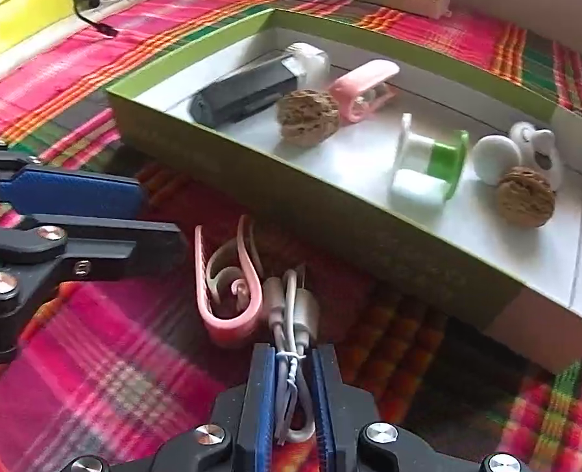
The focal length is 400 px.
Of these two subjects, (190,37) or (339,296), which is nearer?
(339,296)

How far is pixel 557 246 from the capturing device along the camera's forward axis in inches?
6.34

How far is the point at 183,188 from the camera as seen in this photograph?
0.182m

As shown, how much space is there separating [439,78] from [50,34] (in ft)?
1.410

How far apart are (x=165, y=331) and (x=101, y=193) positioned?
0.058 m

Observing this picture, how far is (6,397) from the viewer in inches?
4.46

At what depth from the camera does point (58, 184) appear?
12.7 centimetres

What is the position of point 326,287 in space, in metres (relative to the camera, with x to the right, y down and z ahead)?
(0.013, 0.019, 0.149)

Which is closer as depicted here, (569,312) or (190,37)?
(569,312)

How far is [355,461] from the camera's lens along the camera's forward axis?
0.070 m

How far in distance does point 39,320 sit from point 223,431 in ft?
0.343

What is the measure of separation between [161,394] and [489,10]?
0.541 metres

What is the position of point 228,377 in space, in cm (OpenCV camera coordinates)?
(-2.1, 4.7, 12.5)

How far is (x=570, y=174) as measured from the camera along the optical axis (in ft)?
0.642

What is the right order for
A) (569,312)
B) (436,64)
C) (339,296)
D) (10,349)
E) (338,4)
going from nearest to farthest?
(10,349) → (569,312) → (339,296) → (436,64) → (338,4)

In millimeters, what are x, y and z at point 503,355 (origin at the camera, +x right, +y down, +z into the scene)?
(79, 44, 129)

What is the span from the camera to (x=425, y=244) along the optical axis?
0.122 m

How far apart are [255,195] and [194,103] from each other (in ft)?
0.239

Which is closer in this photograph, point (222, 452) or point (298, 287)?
point (222, 452)

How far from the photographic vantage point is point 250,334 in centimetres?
12.9

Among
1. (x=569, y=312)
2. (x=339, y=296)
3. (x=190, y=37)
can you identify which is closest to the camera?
(x=569, y=312)

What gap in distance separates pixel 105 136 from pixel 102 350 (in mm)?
137

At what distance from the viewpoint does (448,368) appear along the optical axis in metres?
0.127
